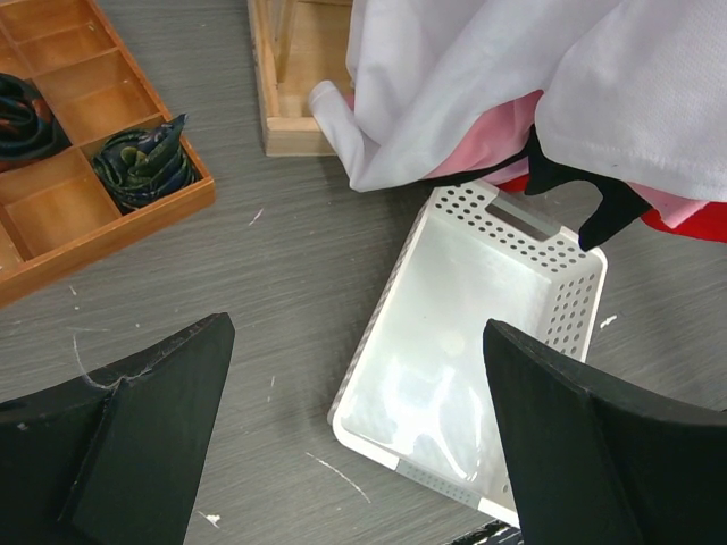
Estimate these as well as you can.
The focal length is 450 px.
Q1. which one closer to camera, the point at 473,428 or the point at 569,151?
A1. Pretty sure it's the point at 569,151.

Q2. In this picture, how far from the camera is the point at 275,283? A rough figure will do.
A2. 46 centimeters from the camera.

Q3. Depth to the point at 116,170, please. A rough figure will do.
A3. About 38 centimeters from the camera.

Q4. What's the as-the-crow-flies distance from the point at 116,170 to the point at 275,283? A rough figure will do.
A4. Straight line: 18 centimeters.

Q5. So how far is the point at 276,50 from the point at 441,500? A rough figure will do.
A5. Around 50 centimeters, point to point.

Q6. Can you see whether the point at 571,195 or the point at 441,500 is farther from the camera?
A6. The point at 571,195 is farther.

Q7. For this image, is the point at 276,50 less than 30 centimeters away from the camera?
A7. No

